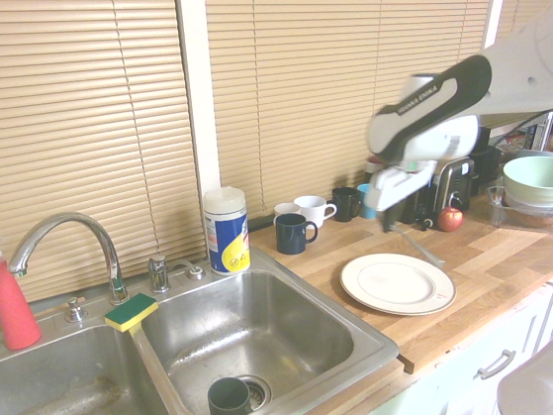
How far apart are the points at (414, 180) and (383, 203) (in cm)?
11.5
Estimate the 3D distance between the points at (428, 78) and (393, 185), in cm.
20.7
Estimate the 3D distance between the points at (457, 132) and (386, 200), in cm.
19.8
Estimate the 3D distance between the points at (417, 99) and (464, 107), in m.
0.073
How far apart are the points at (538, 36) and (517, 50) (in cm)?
2.3
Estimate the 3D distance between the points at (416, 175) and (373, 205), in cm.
14.9
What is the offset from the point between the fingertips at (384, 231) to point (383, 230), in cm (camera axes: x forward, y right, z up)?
-0.9, -0.6, 0.3
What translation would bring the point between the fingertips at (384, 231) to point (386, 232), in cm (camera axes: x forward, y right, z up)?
-1.4, -0.1, -0.2
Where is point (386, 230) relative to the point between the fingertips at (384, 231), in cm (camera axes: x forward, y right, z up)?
-1.7, -0.2, 0.3
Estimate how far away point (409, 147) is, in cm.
61.5
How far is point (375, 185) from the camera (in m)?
0.752
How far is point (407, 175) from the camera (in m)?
0.778
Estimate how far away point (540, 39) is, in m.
0.411
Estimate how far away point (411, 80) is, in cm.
68.4
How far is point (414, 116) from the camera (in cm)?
55.9
